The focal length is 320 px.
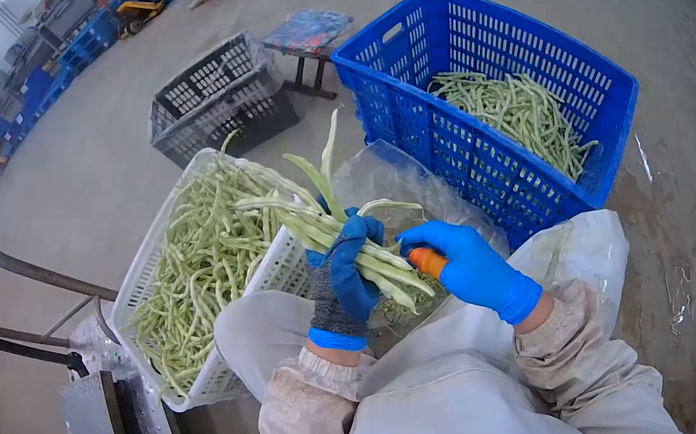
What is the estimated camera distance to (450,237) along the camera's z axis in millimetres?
304

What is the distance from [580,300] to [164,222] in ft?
3.09

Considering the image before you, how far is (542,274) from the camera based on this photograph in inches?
15.79

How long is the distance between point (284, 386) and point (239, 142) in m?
1.12

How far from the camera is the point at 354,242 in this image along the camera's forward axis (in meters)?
0.33

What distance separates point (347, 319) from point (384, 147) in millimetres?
658

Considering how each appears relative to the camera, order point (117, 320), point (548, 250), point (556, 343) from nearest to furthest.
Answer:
point (556, 343) < point (548, 250) < point (117, 320)

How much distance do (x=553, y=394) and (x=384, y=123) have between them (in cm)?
75.6

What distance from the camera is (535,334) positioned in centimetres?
26.3

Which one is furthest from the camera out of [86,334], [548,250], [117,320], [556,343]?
[86,334]

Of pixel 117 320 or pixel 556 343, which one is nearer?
pixel 556 343

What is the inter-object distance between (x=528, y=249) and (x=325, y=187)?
1.184 feet

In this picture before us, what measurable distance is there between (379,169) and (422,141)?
0.446 ft

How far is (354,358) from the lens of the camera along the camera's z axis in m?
0.33

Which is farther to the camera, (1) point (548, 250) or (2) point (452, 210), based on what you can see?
(2) point (452, 210)

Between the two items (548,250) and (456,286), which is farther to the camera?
(548,250)

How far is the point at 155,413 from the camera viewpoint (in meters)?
0.72

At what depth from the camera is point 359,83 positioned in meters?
0.74

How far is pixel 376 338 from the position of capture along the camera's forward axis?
33.96 inches

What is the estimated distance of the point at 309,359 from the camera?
0.31 m

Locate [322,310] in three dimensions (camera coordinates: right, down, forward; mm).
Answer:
(-27, 98, 319)

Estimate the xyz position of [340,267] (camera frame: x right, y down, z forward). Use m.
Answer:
(-0.008, 0.050, 0.313)

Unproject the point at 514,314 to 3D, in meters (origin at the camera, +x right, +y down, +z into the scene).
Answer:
(0.164, 0.091, 0.265)
